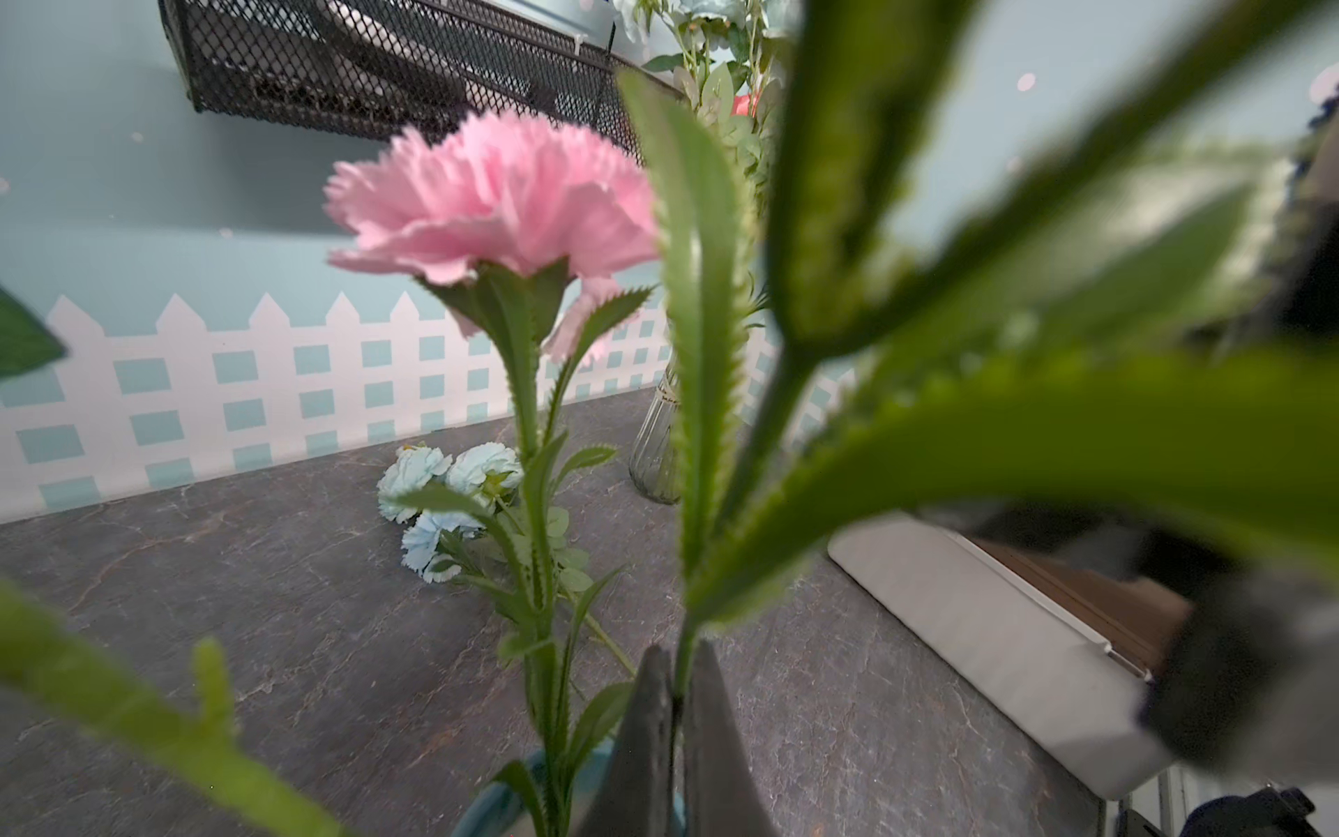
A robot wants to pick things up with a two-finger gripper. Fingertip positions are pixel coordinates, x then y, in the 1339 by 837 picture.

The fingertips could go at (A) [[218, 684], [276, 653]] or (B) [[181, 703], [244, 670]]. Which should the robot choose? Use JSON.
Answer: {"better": "B", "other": "finger_hits_object"}

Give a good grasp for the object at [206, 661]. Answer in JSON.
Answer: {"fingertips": [[177, 695], [245, 664]]}

